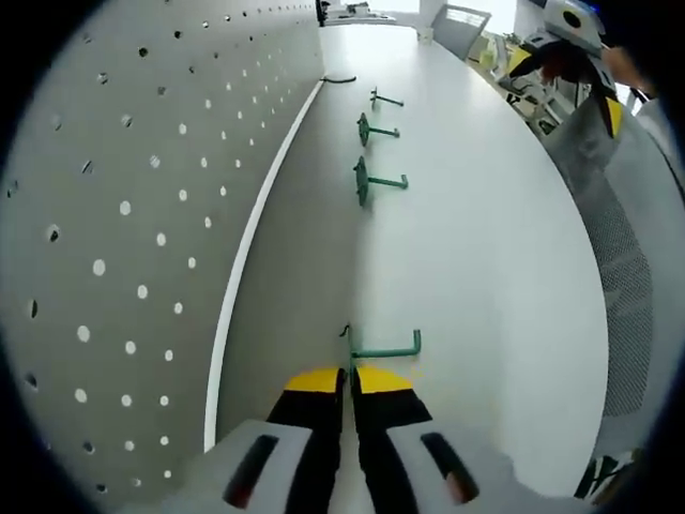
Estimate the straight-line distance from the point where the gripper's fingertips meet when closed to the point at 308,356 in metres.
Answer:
0.022

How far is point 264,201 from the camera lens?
0.595ft

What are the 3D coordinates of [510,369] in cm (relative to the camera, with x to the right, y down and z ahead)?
(11.1, 7.3, 11.0)

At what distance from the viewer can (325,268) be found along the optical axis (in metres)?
0.152

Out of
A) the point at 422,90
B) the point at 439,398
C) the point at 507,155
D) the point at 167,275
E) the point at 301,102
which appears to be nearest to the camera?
the point at 167,275

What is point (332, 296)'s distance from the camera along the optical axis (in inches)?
5.66

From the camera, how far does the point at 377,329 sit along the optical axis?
0.435 ft

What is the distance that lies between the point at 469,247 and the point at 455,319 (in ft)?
0.183

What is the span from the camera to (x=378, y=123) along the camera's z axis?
0.224 metres

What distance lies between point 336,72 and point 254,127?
0.319 metres

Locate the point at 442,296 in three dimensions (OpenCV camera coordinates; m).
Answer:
(0.063, 0.022, 0.138)

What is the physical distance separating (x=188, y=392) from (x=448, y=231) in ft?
0.678

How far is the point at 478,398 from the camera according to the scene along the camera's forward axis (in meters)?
0.106

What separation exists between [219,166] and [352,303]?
0.122m

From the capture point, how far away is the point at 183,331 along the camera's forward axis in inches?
3.77

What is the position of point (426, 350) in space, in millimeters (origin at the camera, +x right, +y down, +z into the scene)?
(49, 54, 124)

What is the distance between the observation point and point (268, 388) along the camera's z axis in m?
0.120

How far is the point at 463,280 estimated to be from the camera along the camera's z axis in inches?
5.54

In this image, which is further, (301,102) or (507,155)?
(301,102)

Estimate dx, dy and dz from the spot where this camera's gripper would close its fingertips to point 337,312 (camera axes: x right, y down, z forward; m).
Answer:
(-0.002, -0.019, 0.015)

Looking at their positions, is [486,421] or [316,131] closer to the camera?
[486,421]

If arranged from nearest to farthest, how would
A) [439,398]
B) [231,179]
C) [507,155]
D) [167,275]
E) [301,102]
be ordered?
1. [167,275]
2. [439,398]
3. [231,179]
4. [507,155]
5. [301,102]

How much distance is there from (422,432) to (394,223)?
0.139 m

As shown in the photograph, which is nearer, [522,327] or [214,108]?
[214,108]

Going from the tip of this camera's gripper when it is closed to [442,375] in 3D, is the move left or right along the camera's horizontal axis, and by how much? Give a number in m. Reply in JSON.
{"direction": "right", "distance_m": 0.062}

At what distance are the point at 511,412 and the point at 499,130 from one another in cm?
32.6

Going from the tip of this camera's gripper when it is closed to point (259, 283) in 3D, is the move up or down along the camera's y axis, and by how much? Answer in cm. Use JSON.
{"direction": "up", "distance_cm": 3.5}
